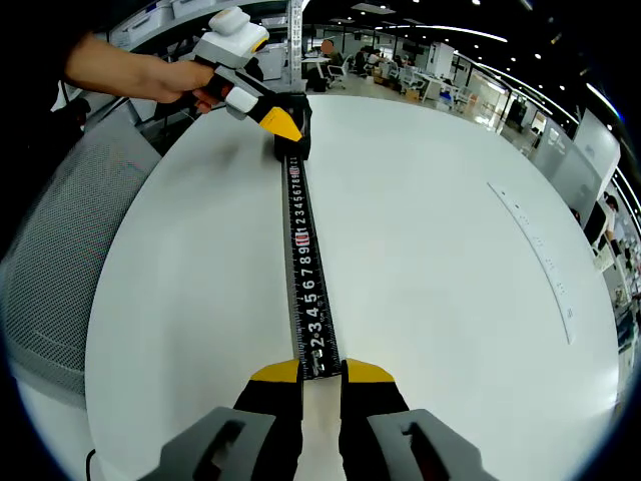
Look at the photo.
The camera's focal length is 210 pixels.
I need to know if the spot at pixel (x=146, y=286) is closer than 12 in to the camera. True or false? True
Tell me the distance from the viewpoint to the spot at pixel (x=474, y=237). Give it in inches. 7.6 in
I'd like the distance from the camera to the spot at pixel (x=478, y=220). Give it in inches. 8.3 in
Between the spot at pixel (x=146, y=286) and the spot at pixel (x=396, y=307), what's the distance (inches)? 8.7 in
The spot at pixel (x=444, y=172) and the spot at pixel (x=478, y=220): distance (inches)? 3.9 in
